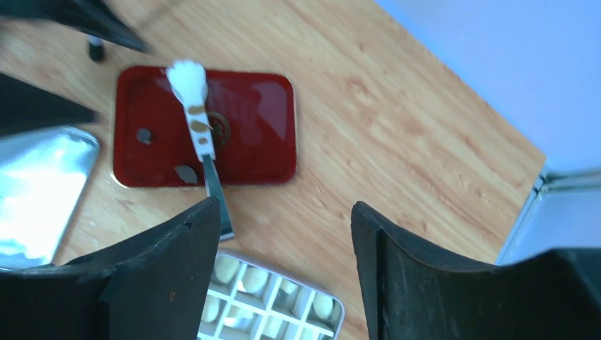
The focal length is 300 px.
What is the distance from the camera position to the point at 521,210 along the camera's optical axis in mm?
531

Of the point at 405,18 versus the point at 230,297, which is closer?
the point at 230,297

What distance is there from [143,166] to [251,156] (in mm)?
142

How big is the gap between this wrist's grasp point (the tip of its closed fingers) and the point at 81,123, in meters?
0.22

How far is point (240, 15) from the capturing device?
46.4 centimetres

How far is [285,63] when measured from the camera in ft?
1.54

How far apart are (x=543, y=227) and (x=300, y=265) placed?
44.9 centimetres

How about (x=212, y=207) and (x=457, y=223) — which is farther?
(x=457, y=223)

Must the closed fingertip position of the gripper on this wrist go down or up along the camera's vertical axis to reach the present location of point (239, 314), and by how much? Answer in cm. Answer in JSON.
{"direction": "down", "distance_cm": 15.5}

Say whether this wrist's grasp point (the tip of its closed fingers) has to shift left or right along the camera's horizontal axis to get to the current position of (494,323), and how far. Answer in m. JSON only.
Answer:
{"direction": "right", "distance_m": 0.036}

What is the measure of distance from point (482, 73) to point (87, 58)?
60.6 centimetres

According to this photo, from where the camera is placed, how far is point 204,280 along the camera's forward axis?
12.4 centimetres

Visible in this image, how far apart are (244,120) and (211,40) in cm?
13.0

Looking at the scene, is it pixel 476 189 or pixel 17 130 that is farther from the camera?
pixel 476 189

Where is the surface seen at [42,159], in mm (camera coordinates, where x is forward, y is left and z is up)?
(373, 316, 11)

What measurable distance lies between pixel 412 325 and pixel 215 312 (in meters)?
0.35

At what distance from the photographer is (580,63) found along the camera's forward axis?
408mm

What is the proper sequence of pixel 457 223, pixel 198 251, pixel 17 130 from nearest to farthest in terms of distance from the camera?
pixel 198 251
pixel 17 130
pixel 457 223

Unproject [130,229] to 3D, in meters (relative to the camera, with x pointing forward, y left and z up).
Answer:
(0.386, 0.213, -0.078)

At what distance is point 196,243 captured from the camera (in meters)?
0.12

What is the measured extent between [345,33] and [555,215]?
488 mm

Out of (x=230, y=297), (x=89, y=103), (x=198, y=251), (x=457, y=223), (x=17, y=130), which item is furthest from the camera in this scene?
(x=457, y=223)

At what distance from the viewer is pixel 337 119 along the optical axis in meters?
0.48

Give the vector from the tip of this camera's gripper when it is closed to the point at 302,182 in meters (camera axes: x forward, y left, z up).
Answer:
(0.299, -0.013, -0.003)

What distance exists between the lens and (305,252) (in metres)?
0.43

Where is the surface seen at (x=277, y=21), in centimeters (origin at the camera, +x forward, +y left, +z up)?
(47.7, 3.2, 23.1)

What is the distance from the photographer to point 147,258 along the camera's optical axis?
8.0 centimetres
